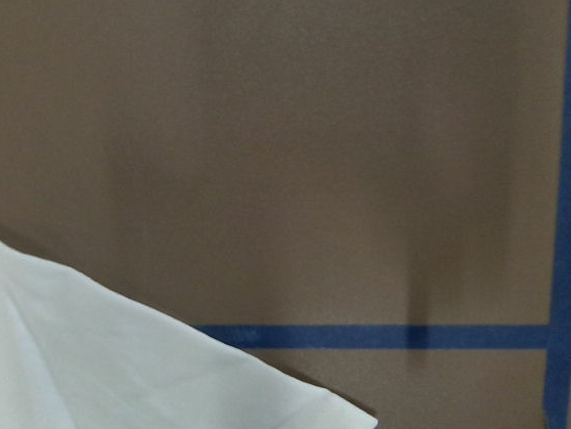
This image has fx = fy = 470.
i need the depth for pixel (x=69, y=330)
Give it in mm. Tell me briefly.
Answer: 188 mm from the camera.
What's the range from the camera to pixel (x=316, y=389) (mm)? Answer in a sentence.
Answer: It's roughly 187 mm from the lens.
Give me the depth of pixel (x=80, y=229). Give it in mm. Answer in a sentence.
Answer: I'd estimate 183 mm.
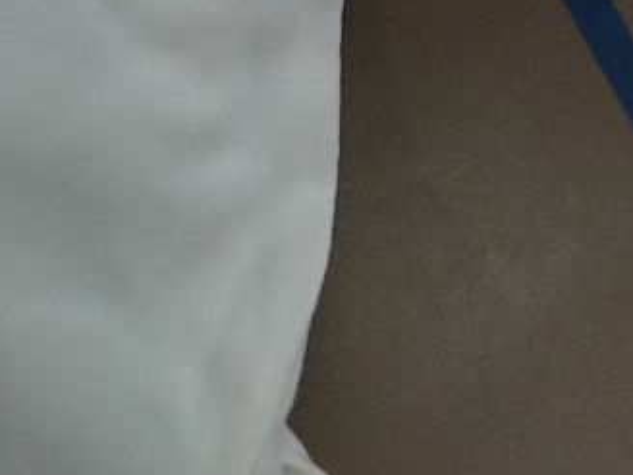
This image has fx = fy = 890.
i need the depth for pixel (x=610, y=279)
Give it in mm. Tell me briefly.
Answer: 219 mm from the camera.
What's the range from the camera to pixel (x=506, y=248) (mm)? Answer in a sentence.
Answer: It's roughly 209 mm from the lens.
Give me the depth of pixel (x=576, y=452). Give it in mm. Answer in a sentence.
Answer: I'd estimate 227 mm.
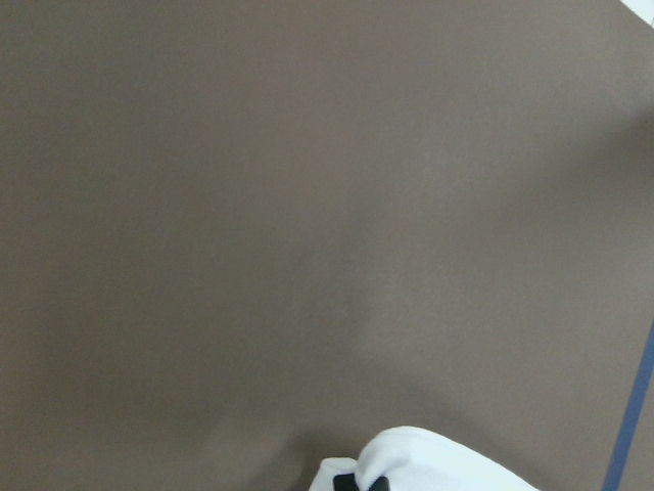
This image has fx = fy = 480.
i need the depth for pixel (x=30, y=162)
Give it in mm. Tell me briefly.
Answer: 154 mm from the camera.
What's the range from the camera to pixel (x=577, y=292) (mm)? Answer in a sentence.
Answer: It's roughly 239 mm from the lens.
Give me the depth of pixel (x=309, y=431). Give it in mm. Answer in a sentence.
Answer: I'd estimate 174 mm.
